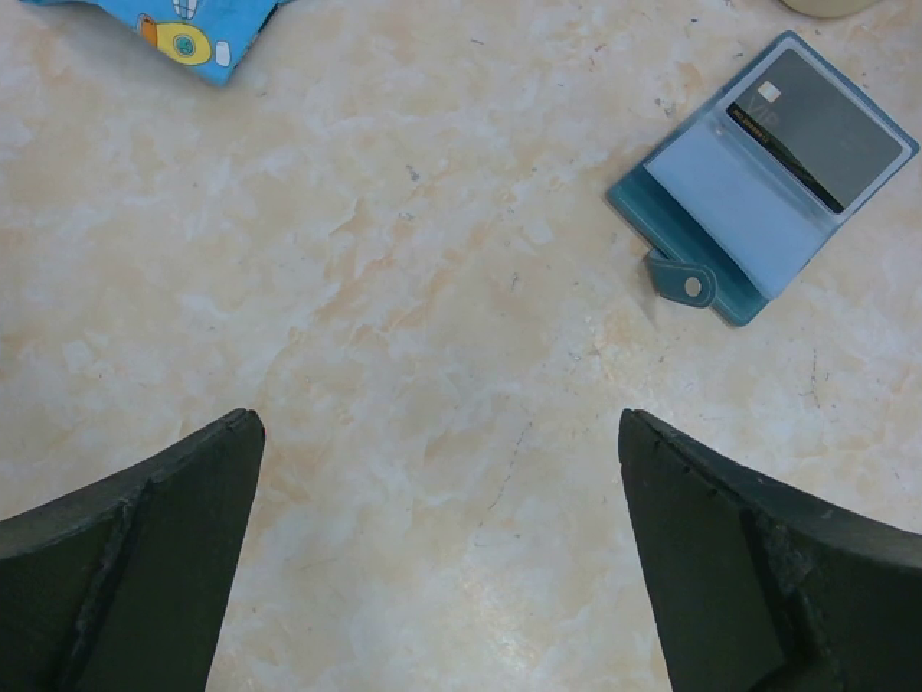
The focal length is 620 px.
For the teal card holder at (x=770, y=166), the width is 0.100 metres.
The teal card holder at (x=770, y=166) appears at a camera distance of 0.345 metres.
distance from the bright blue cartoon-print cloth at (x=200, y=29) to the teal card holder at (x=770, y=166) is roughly 0.318 metres
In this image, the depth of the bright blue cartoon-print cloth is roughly 0.326 metres.
